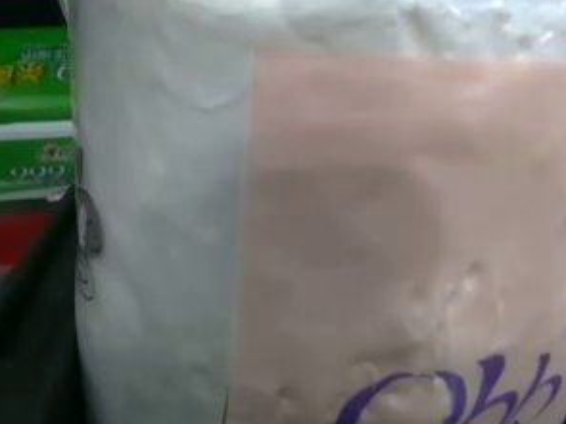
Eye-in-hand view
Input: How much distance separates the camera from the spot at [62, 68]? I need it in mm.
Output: 340 mm
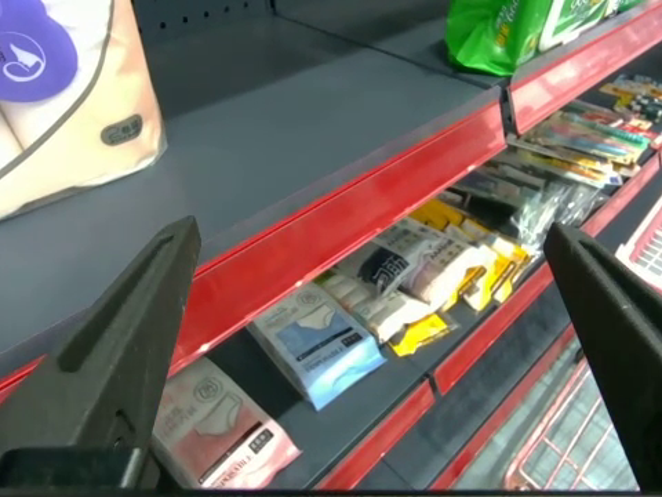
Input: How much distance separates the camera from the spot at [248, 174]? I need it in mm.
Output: 274 mm
